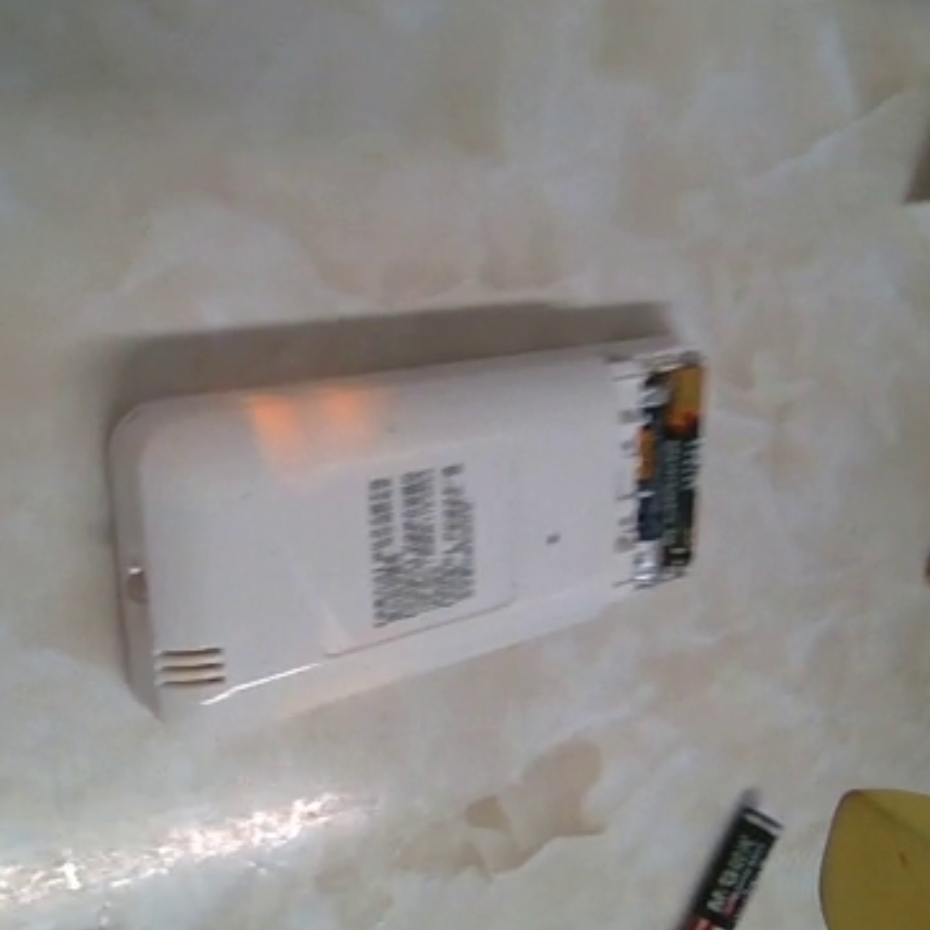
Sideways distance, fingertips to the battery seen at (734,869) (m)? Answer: Close to 0.095 m to the right.
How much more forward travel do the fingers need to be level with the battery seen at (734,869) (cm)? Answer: 12.0 cm or so.
